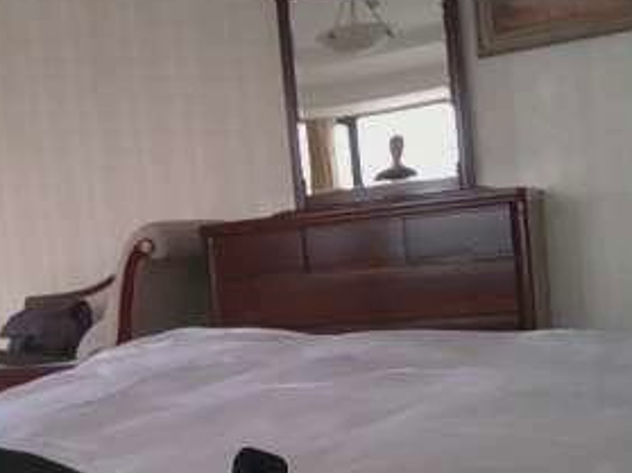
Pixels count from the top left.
How far from the spot at pixel (560, 87) is the spot at pixel (458, 139) (m)? Number only. Answer: 0.39
How far from the camera would you say the spot at pixel (560, 87) is (m)? Number only. Answer: 3.35
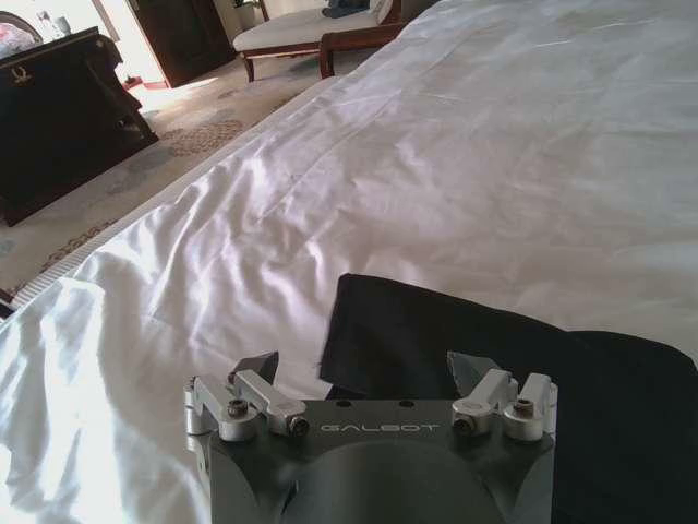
How far from the spot at pixel (50, 313) is the spot at pixel (332, 312) (m)? Number only. Answer: 0.44
How far from the camera would you say the spot at pixel (332, 312) is (m)? Number only. Answer: 0.46
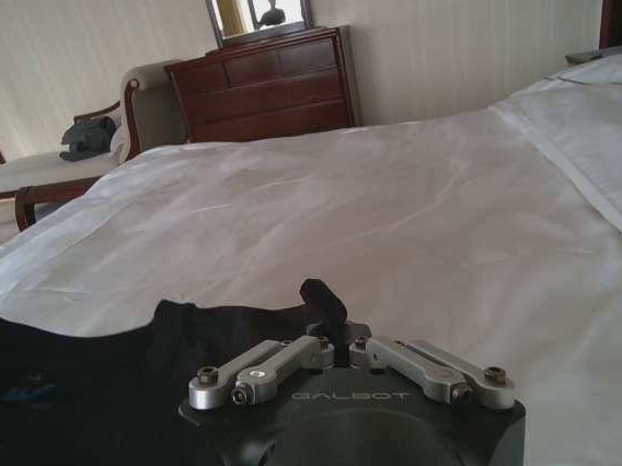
How far from the spot at pixel (228, 79) is the spot at pixel (269, 50) (m)? Number only. Answer: 0.33
How far from the camera would you say the spot at pixel (256, 212) is (m)? Number only. Answer: 0.77
